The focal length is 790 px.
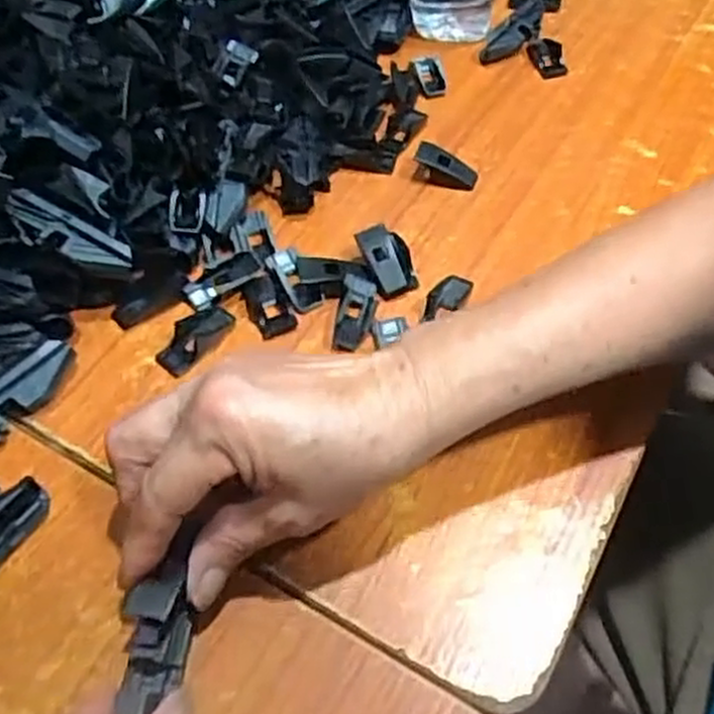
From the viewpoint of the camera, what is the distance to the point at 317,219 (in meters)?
0.474

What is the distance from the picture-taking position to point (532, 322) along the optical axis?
32.0 centimetres

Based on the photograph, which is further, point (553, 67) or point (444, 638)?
point (553, 67)

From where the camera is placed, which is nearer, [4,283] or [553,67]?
[4,283]

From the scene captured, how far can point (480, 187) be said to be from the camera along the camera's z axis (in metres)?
0.478

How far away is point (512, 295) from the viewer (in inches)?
13.06

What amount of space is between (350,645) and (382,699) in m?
0.023

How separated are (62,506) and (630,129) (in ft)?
1.299

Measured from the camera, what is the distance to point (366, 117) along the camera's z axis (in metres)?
0.506

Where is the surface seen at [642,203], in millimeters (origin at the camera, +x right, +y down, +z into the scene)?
(177, -96, 462)

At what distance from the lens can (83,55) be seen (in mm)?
454

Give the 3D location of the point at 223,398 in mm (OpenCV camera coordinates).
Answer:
(-48, 13, 306)

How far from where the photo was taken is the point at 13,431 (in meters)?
0.411

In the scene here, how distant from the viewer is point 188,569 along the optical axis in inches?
13.37

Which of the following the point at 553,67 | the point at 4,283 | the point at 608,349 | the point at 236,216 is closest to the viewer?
the point at 608,349

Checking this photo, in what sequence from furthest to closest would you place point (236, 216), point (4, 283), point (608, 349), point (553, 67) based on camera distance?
point (553, 67) > point (236, 216) > point (4, 283) > point (608, 349)

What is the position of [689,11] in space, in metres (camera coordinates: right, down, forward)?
(0.264, -0.275, 0.567)

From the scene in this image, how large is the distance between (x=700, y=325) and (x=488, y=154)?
219mm

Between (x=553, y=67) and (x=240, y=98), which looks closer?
(x=240, y=98)

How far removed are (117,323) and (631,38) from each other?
1.366ft

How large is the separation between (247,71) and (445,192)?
14.9cm

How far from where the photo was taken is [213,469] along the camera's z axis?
0.312m

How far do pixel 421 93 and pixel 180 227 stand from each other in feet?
0.644
